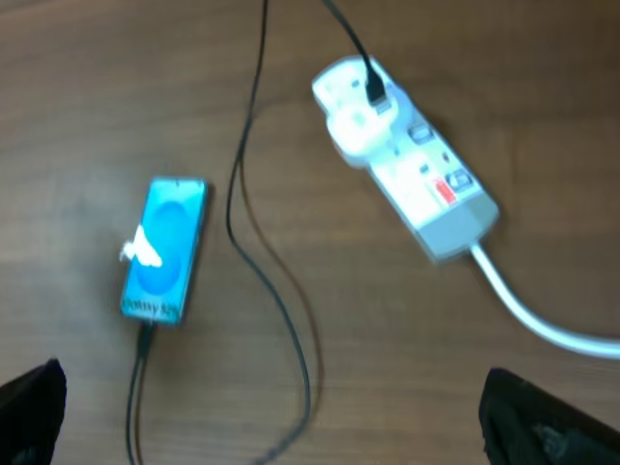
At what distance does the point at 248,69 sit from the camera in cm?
46.9

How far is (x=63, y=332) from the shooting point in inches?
16.81

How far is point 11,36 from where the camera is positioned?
1.876 ft

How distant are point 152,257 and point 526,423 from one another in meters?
0.391

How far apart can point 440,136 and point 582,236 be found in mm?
138

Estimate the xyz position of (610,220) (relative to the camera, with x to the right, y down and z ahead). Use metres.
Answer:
(0.234, -0.009, 0.358)

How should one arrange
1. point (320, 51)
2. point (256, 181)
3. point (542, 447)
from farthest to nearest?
1. point (320, 51)
2. point (256, 181)
3. point (542, 447)

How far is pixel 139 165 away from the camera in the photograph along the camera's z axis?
18.27 inches

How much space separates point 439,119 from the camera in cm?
41.0

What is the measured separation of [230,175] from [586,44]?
0.345 meters

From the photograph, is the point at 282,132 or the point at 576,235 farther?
the point at 282,132

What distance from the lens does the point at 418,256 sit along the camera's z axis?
379 mm

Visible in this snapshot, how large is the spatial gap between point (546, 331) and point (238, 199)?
11.21 inches

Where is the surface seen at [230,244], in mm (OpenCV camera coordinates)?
(-78, 12, 416)

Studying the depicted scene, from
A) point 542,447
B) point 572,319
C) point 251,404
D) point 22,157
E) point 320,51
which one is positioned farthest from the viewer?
point 22,157

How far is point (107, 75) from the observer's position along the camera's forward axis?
51.2 centimetres

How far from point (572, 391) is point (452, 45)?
12.45 inches

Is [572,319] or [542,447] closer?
[542,447]

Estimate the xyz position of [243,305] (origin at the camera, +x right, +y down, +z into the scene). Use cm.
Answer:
(-6.2, 6.8, 39.7)

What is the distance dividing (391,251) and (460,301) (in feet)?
0.226

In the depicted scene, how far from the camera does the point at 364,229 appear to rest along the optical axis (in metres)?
0.395

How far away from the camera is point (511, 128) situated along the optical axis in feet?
1.292

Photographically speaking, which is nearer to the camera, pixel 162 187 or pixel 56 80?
pixel 162 187
